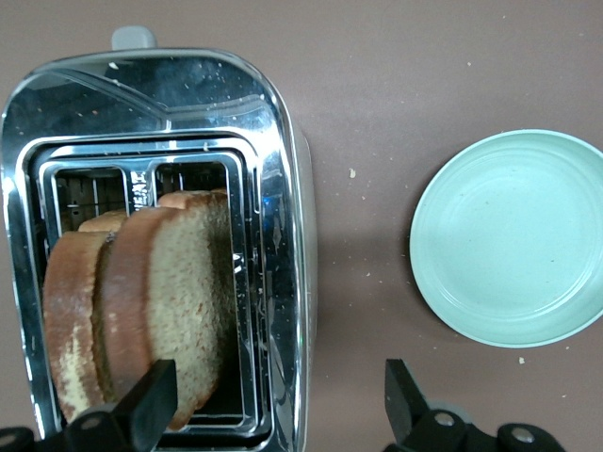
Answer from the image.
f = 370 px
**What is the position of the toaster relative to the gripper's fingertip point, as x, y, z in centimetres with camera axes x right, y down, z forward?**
(-8.0, -11.1, 1.0)

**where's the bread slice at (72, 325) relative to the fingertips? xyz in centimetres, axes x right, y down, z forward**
(-8.4, -2.4, -1.8)

